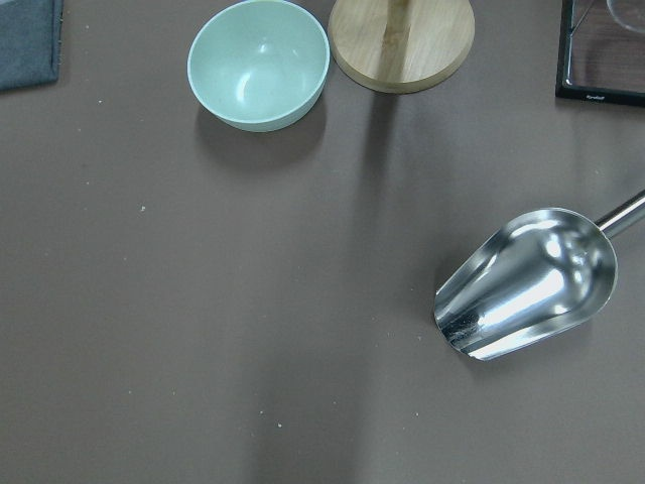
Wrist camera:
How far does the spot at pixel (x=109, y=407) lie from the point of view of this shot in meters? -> The scene depth at the spot at pixel (x=109, y=407) is 0.420 m.
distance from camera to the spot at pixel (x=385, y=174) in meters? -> Along the camera's viewing axis, the spot at pixel (x=385, y=174) is 0.450 m out.
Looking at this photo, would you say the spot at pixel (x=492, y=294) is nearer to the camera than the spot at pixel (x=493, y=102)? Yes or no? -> Yes.
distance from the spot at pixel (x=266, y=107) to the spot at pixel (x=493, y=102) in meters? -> A string stretched from the spot at pixel (x=266, y=107) to the spot at pixel (x=493, y=102) would measure 0.225 m.
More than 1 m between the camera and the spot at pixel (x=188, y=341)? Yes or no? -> No.
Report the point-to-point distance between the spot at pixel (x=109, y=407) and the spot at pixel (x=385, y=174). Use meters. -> Taking depth into account, the spot at pixel (x=109, y=407) and the spot at pixel (x=385, y=174) are 0.333 m apart.
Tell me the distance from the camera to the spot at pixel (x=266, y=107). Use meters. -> From the look of it, the spot at pixel (x=266, y=107) is 0.471 m from the camera.
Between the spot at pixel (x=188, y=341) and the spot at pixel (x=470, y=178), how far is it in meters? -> The segment joining the spot at pixel (x=470, y=178) and the spot at pixel (x=188, y=341) has a length of 0.303 m.
